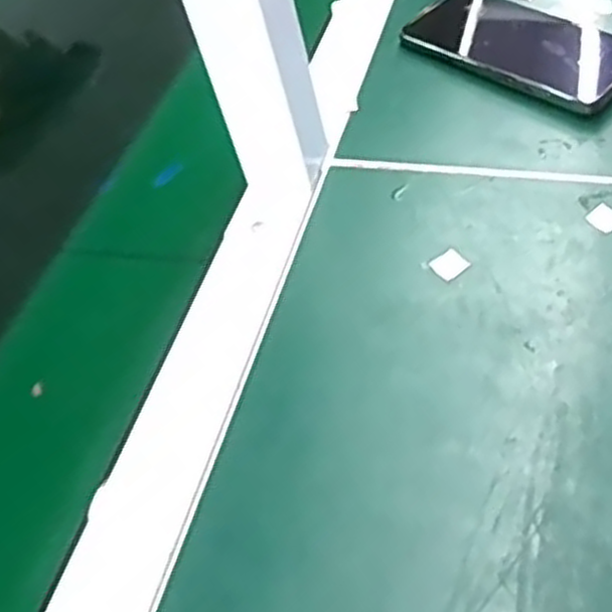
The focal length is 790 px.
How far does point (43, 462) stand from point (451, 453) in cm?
24.5

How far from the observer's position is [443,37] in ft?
1.738

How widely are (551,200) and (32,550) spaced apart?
33.3 centimetres

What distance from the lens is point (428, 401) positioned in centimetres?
38.0

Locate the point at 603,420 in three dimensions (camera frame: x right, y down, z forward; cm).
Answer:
(13.4, 5.1, 35.4)

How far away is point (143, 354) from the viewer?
0.527 m

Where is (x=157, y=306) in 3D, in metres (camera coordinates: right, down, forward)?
(-0.087, -0.004, 0.526)

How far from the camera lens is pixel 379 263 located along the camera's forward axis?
43.5 centimetres

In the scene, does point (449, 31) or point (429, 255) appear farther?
point (449, 31)

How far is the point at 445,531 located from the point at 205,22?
0.856ft

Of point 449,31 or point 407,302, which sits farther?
point 449,31

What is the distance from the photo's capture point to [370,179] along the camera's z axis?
47.0cm

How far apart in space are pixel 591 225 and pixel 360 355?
0.145 meters

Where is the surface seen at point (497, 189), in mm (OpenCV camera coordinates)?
(112, -67, 446)

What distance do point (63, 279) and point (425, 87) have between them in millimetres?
249

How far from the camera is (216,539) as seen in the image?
366mm

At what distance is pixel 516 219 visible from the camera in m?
0.429

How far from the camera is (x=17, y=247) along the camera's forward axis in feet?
4.627

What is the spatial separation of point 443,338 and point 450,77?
0.206m

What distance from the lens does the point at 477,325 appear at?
0.396 meters
